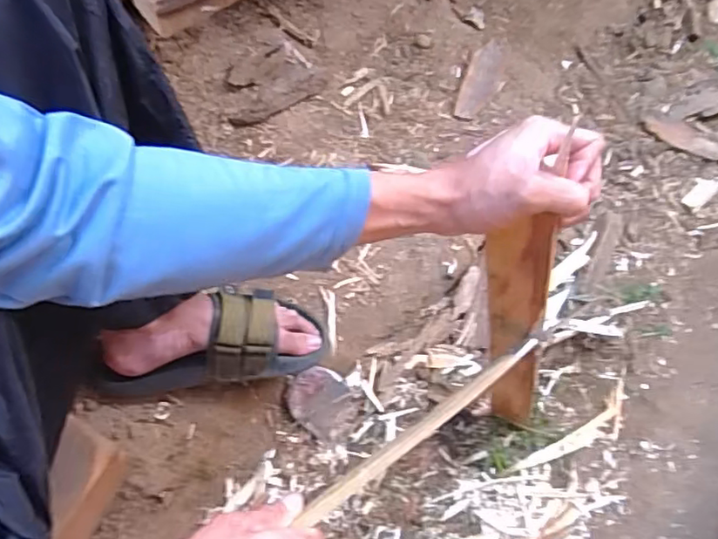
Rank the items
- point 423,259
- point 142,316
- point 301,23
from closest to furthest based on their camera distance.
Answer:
point 142,316, point 423,259, point 301,23

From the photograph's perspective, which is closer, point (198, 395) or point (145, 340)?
point (145, 340)

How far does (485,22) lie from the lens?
38.57 inches

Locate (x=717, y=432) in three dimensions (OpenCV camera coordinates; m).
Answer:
(0.442, 0.200, 0.721)

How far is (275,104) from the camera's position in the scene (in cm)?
81.4

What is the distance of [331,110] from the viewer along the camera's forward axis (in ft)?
2.804

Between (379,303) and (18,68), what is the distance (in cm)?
51.5

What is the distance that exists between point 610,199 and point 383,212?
66.3 cm

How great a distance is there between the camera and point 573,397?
81.4 cm

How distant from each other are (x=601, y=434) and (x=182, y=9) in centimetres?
70.2

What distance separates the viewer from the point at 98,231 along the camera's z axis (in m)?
0.325

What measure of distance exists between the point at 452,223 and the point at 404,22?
63.5cm

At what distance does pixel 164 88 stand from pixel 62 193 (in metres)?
0.166

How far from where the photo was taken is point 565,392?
0.822 m

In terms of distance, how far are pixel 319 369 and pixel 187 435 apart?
17.2cm

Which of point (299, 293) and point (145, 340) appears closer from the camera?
point (145, 340)

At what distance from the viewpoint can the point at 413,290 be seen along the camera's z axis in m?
0.771

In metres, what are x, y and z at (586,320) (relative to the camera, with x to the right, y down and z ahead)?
(0.322, 0.072, 0.825)

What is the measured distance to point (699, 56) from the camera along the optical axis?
108.1 centimetres

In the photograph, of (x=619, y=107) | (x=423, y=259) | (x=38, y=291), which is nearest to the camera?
(x=38, y=291)

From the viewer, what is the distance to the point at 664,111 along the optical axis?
101.9 cm

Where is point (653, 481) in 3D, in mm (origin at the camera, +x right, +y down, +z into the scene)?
(357, 255, 707)

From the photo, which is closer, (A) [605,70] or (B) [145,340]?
(B) [145,340]
